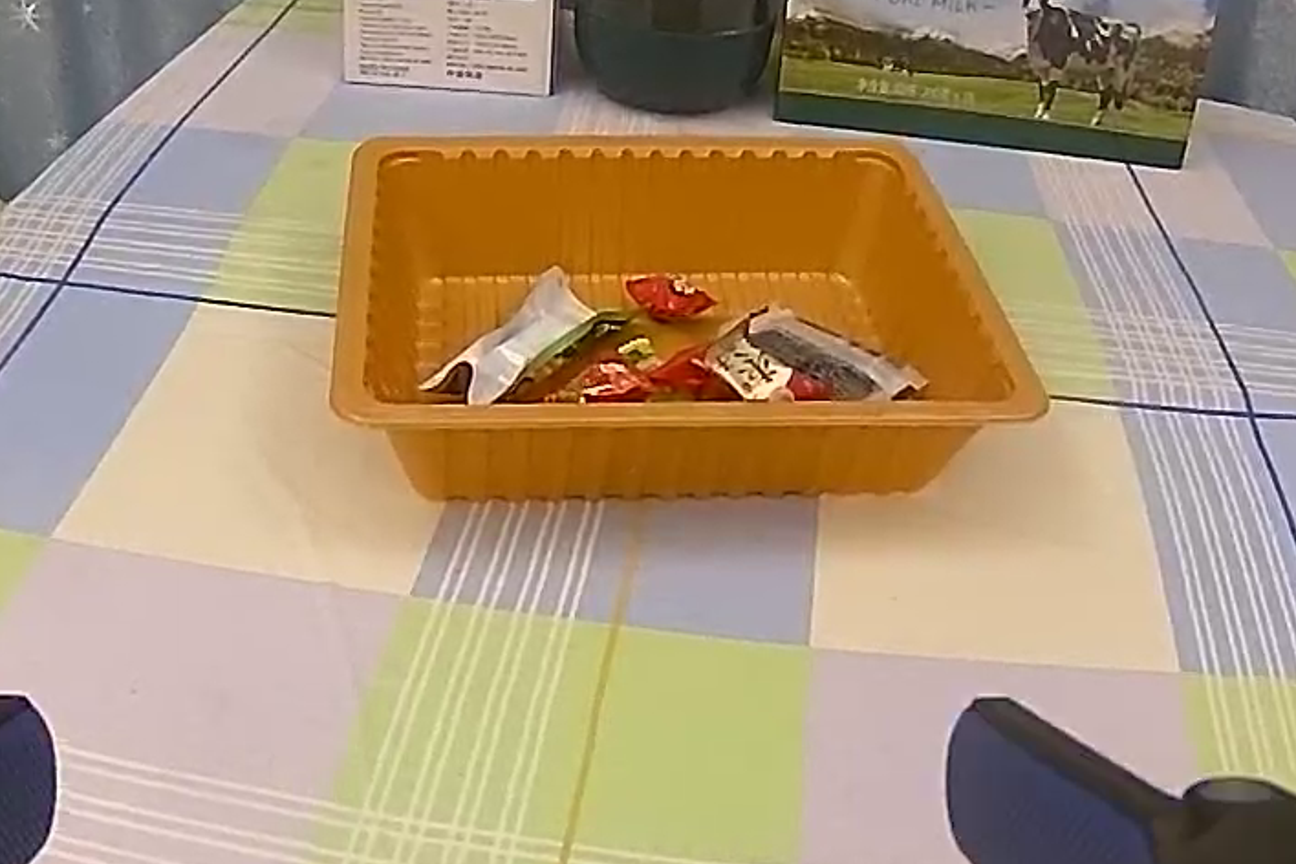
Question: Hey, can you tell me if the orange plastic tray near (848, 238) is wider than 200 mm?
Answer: yes

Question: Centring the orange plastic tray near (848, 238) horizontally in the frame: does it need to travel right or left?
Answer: left

